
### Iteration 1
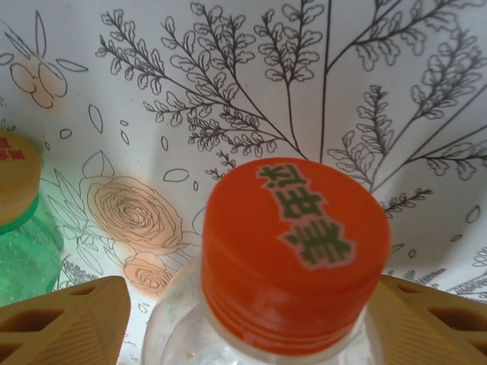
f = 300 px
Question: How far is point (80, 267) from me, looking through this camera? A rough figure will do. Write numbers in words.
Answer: Six inches.

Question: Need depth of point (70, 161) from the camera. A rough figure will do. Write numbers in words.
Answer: Four inches.

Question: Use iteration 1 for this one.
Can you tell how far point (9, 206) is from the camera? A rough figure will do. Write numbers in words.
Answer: Three inches.


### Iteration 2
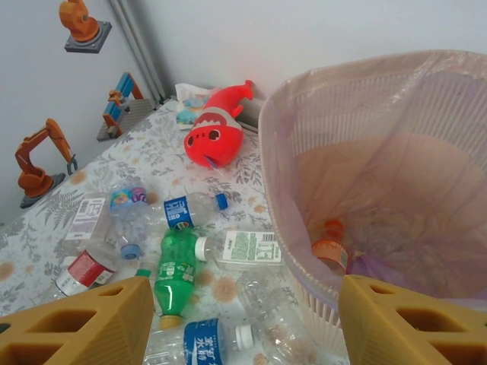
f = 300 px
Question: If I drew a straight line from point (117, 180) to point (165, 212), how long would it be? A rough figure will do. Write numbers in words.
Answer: Nine inches.

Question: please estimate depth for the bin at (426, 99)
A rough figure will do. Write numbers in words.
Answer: Thirteen inches.

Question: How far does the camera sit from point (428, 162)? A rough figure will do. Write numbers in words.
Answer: Fifteen inches.

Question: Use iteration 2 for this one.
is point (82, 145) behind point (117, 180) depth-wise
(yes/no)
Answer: Yes.


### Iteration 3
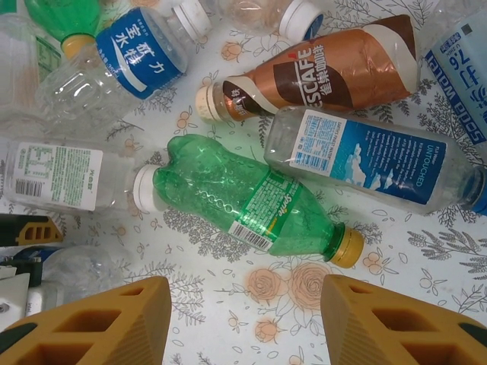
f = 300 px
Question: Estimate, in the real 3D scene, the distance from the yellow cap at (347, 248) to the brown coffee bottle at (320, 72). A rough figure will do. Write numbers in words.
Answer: Five inches.

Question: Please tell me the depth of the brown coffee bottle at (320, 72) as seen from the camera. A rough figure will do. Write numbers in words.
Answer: Eight inches.

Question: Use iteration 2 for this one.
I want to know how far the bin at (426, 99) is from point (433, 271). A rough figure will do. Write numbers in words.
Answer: Nine inches.

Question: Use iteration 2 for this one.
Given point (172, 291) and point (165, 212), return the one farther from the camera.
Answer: Point (165, 212).

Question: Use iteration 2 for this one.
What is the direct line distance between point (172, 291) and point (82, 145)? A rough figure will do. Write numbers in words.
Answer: Twenty-one inches.

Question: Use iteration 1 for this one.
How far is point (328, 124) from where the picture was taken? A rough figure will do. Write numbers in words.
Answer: Three inches.

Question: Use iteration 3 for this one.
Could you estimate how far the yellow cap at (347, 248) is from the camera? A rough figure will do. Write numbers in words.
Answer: Eight inches.

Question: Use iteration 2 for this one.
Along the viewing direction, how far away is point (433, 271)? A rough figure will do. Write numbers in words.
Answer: Sixteen inches.

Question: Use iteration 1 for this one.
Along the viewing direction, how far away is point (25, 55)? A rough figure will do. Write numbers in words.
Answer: Three inches.

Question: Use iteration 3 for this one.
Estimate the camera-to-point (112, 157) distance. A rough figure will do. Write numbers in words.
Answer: Eleven inches.

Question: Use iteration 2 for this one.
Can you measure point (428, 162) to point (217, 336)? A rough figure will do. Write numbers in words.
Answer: Fourteen inches.

